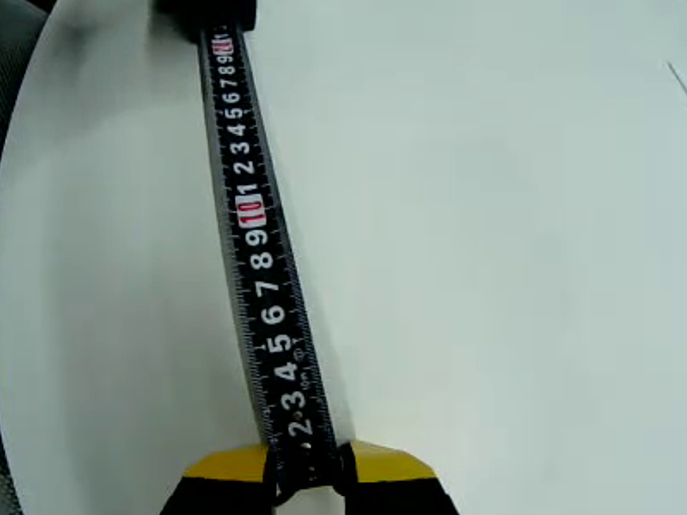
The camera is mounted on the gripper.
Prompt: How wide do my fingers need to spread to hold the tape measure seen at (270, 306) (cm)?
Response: Something like 2.3 centimetres.

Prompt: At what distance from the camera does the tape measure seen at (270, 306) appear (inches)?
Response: Roughly 4.8 inches from the viewpoint.

